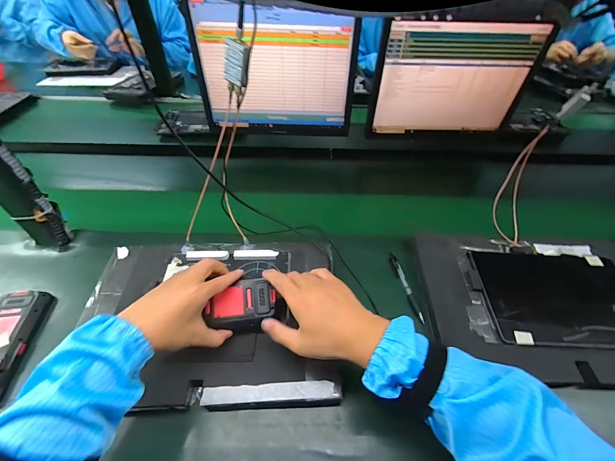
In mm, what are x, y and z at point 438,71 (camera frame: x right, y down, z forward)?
(293, -353, 648)

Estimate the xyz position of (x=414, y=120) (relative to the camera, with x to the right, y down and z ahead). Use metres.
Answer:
(0.273, -0.278, 0.738)

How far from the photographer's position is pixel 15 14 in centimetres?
133.4

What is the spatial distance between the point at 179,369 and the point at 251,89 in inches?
23.50

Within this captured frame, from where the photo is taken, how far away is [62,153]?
71.7 centimetres

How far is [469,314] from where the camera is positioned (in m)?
0.467

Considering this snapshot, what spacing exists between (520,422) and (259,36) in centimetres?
73.5

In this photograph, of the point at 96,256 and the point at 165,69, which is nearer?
the point at 96,256

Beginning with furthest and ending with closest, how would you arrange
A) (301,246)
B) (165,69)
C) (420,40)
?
(165,69), (420,40), (301,246)

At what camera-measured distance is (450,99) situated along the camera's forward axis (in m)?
0.700

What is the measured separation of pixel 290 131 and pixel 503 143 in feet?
1.782

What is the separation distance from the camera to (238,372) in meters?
0.405

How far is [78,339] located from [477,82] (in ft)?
2.798

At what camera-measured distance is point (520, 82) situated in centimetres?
65.9

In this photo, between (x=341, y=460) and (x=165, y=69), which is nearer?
(x=341, y=460)

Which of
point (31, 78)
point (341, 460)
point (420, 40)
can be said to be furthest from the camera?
point (31, 78)

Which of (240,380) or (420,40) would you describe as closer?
(240,380)

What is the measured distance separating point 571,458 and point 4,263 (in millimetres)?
824

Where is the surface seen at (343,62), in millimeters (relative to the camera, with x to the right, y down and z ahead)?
(81, -374, 652)

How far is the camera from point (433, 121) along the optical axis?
0.746 meters

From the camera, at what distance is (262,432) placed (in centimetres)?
37.7

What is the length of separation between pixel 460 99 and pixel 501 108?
0.353ft

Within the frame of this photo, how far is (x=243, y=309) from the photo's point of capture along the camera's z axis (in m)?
0.421
